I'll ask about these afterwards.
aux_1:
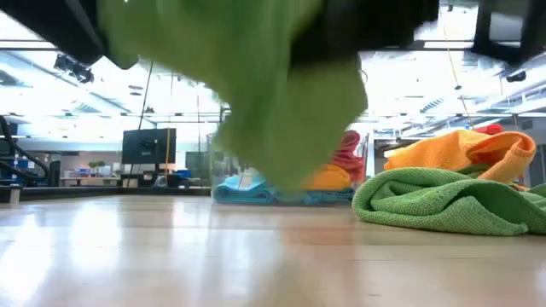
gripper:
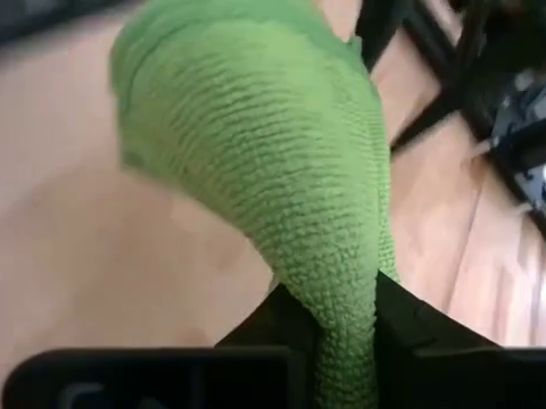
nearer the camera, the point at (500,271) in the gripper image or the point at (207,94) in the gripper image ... The point at (207,94) in the gripper image
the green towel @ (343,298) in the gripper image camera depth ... 2.8 inches
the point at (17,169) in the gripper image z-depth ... 6.5 inches
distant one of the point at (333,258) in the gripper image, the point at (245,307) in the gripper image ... The point at (245,307) in the gripper image
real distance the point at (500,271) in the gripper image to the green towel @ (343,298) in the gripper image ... 16.0 inches
